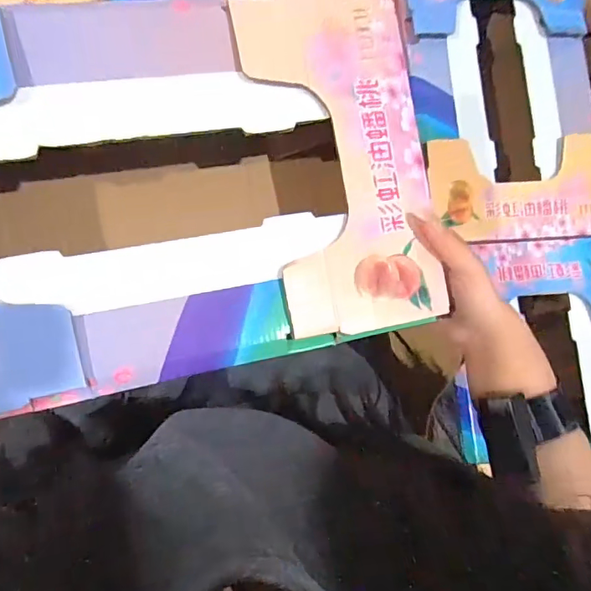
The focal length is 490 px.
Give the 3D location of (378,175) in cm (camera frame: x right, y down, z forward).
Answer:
(6.1, -8.6, 37.6)

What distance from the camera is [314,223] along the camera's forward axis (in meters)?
0.361

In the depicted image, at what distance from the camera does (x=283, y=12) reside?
14.21 inches

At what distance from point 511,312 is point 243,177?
0.253m

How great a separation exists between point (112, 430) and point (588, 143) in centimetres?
68.0

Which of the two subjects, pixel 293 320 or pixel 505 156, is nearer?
pixel 293 320

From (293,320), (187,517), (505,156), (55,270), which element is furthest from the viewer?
(505,156)

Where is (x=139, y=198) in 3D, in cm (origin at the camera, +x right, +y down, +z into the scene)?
(-13.1, -7.7, 41.1)

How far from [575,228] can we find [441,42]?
0.295 metres

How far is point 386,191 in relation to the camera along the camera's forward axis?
37.7 cm

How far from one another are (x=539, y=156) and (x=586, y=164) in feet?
0.201

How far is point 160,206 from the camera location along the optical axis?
0.422 metres

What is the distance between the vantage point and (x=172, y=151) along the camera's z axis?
0.412 meters

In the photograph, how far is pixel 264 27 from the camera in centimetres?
35.9

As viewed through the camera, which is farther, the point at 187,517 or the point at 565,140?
the point at 565,140

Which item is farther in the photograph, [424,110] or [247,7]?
[424,110]

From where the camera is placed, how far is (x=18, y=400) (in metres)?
0.294

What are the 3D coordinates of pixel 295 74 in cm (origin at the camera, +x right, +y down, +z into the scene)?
(-0.1, -15.4, 36.4)

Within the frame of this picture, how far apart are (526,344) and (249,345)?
0.742 feet

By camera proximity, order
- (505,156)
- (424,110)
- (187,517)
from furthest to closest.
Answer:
(505,156) > (424,110) > (187,517)

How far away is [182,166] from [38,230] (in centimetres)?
12.8

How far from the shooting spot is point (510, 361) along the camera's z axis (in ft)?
1.308

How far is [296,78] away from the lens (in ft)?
1.195
